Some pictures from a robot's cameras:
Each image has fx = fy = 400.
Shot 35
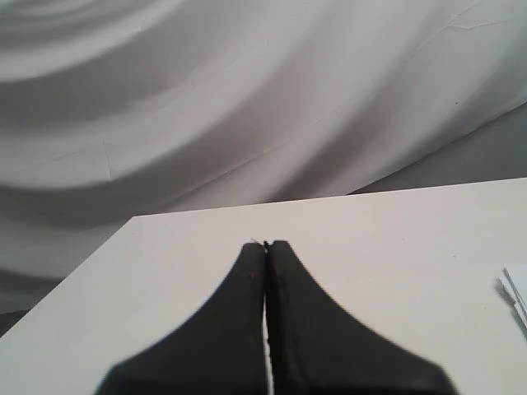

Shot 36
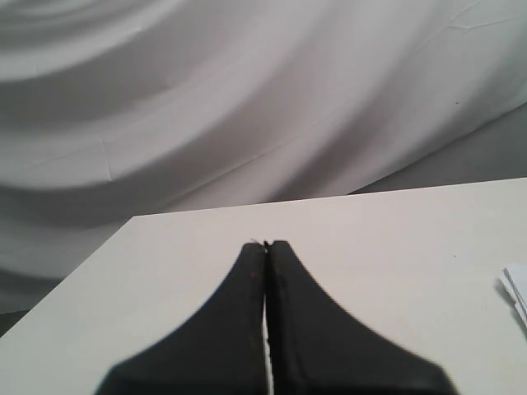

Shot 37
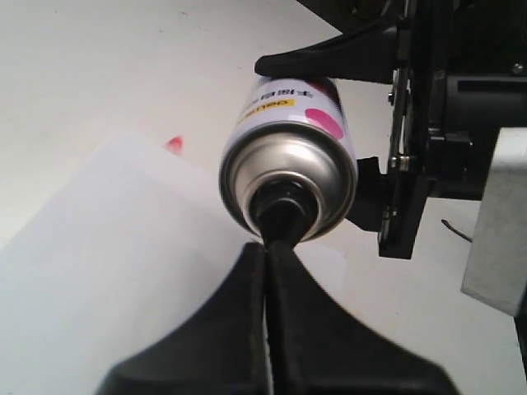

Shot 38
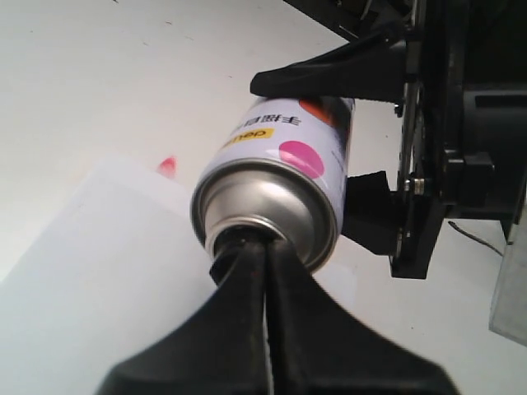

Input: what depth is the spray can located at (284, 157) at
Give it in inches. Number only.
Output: 5.8
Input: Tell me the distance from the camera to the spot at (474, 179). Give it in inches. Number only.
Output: 6.7
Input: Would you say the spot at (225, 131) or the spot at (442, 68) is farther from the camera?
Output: spot at (225, 131)
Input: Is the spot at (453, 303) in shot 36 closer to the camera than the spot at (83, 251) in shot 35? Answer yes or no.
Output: Yes.
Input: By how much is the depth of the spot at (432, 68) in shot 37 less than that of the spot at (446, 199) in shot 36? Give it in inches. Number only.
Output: 15.4
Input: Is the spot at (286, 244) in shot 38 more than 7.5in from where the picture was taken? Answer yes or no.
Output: No.
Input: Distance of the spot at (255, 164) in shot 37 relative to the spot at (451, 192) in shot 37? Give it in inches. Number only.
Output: 4.5
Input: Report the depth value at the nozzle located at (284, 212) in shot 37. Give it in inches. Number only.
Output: 5.7
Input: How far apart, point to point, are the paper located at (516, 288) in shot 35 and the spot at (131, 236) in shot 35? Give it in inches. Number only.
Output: 22.0
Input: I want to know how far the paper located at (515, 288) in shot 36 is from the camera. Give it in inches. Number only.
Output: 14.6
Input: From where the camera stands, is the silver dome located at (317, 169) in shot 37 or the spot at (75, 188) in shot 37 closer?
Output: silver dome located at (317, 169) in shot 37
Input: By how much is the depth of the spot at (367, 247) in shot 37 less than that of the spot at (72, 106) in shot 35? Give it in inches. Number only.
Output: 15.1
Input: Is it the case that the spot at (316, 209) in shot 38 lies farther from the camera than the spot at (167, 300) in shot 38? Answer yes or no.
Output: No.
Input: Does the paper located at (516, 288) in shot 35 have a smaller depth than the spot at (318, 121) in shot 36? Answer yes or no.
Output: Yes.
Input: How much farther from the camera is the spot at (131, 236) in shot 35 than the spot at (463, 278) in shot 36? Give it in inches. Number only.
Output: 10.7
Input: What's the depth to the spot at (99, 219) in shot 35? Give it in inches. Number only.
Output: 34.7
